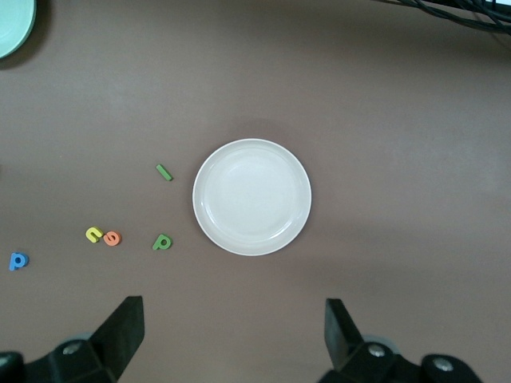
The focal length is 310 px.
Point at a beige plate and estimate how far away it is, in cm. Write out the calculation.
Pixel: (251, 197)
Edge pixels: (192, 197), (311, 197)
Size in the image = 311 − 192 = 119 px
True size ≈ 19.9 cm
Distance from the camera = focal length × true size ÷ size in the image = 310 × 19.9 ÷ 119 = 51.8 cm
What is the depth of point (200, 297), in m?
0.564
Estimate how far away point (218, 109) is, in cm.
52.2
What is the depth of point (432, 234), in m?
0.553
